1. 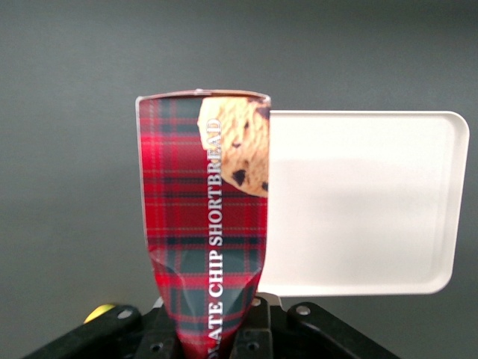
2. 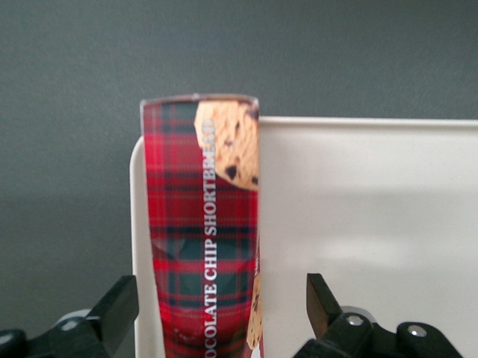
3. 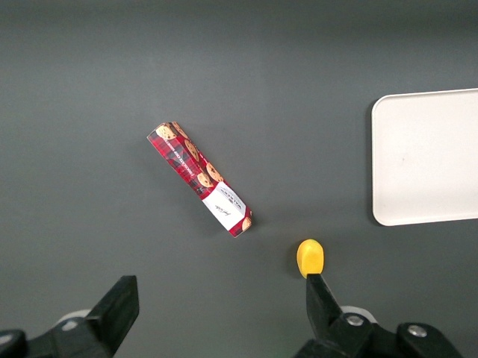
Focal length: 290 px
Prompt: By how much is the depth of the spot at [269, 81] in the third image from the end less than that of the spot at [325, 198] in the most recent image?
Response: 21.1 cm

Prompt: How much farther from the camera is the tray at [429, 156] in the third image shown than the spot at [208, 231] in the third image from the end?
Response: 50.0 cm

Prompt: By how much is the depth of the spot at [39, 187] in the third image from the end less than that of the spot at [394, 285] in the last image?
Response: 22.9 cm

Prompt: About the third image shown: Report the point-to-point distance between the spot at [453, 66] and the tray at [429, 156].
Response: 18.0 cm

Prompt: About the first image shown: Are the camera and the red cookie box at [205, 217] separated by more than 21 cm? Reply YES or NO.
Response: NO

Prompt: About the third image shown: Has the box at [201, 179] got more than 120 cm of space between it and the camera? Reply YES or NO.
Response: NO

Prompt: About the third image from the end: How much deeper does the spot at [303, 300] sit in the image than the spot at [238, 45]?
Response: 5.8 cm

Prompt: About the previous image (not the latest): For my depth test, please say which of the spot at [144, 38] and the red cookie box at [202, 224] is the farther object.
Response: the spot at [144, 38]

